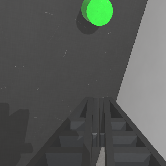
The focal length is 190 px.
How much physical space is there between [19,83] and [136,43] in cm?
49.3

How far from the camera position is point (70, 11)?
10.39 inches

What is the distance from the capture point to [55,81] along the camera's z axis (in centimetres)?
30.3

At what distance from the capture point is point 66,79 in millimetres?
305

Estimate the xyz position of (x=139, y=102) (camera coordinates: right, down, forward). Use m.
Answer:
(0.184, 0.064, 0.616)

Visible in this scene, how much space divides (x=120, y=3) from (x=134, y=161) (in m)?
0.26

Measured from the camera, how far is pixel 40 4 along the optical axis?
253 mm

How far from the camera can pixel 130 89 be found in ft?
2.22

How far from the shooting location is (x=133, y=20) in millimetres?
289

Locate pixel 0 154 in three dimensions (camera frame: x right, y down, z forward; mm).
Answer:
(-139, 121, 338)

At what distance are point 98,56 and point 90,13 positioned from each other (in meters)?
0.08

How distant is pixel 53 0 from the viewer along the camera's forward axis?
25.4cm

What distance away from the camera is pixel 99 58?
0.30 metres
